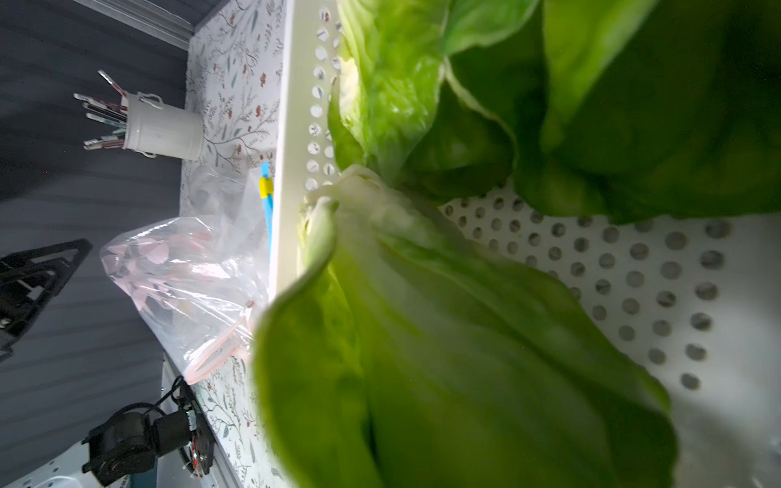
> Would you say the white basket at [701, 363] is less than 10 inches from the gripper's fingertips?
yes
